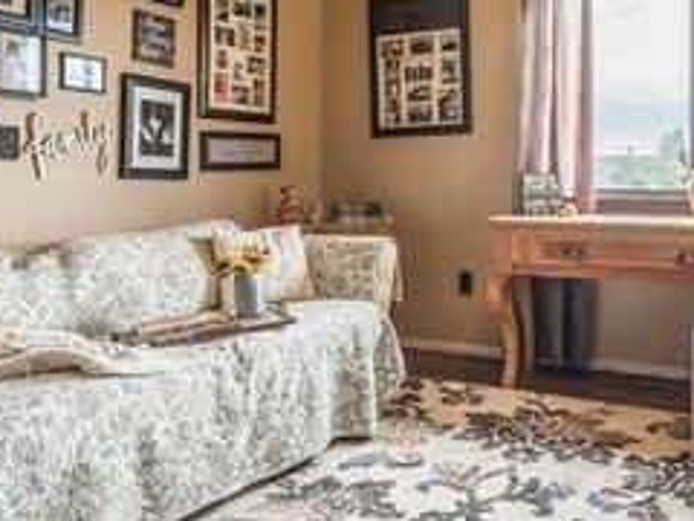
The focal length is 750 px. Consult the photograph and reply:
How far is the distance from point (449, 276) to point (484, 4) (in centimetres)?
144

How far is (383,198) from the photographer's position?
416 centimetres

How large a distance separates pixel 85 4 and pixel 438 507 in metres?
2.25

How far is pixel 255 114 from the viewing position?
3.86 metres

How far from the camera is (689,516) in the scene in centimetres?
206

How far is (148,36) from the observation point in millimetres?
3256

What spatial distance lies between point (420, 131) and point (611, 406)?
1747 mm

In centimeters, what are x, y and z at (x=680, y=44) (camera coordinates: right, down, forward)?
(159, -102, 328)

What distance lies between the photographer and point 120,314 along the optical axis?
270 centimetres

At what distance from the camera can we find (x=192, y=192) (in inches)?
141

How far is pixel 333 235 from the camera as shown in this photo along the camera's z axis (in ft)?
11.6

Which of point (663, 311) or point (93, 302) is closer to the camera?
point (93, 302)

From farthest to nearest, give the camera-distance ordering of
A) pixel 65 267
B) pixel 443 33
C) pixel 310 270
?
pixel 443 33
pixel 310 270
pixel 65 267

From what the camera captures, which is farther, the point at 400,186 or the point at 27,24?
the point at 400,186

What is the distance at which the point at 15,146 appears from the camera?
9.26 ft

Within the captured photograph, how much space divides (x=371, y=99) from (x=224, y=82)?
86 centimetres

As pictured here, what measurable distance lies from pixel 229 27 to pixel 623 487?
2681 millimetres

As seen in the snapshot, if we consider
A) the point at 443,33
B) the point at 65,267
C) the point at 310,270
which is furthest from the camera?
the point at 443,33

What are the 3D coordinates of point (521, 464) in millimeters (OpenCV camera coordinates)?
(586, 653, 2474)

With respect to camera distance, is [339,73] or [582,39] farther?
[339,73]

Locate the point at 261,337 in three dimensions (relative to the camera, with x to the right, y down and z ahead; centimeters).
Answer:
(-24, 22, 246)

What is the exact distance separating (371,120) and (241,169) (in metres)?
0.79

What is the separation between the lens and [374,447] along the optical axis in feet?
8.87
